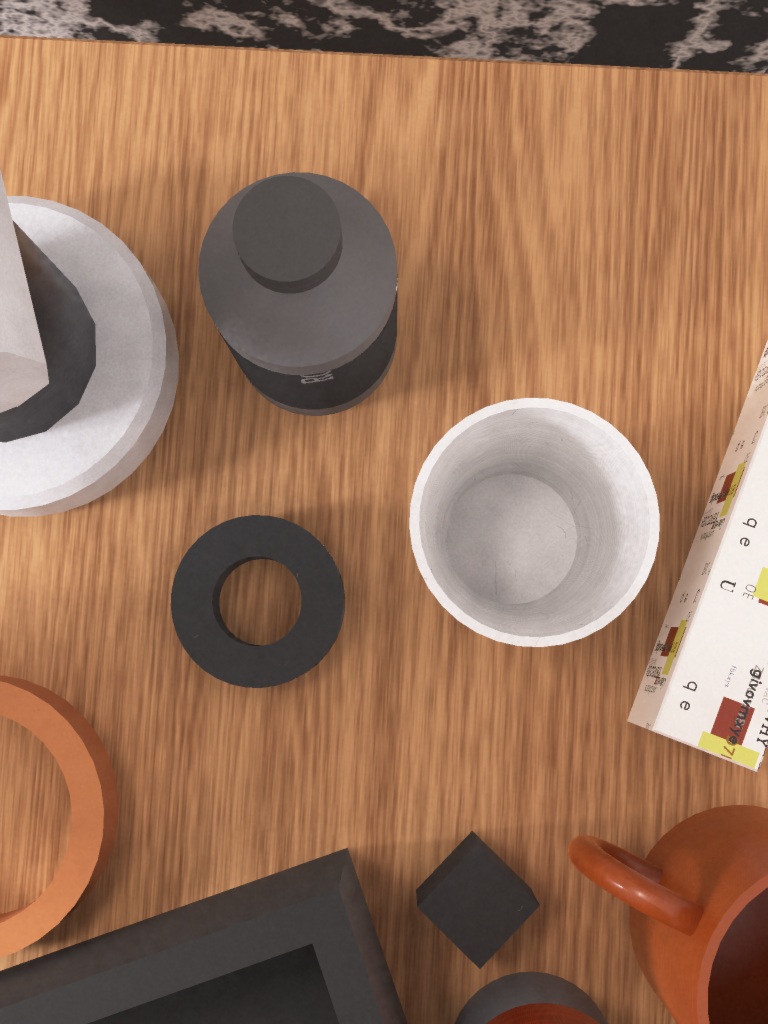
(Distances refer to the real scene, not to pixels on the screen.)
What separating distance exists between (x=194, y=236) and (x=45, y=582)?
14.2 cm

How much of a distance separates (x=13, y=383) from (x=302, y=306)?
92 millimetres

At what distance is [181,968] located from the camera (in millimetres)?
398

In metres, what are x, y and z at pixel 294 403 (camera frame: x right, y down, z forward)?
(-0.032, -0.039, 0.465)

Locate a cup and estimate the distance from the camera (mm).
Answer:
[534,522], 481 mm

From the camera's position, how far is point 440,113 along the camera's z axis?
499 millimetres

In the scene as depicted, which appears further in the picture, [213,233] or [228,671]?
[228,671]

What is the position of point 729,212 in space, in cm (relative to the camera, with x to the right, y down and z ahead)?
(13.1, -11.4, 49.5)

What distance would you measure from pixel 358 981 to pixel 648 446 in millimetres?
218

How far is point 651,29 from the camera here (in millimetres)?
778

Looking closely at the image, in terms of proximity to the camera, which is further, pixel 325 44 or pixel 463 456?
pixel 325 44

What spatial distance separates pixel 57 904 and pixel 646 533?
0.781ft

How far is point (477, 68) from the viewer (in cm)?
50.1

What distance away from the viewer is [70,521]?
0.486 meters

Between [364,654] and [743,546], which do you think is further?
[364,654]

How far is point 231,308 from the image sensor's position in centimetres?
38.9

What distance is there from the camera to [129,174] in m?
0.498

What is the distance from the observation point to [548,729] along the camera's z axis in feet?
1.568
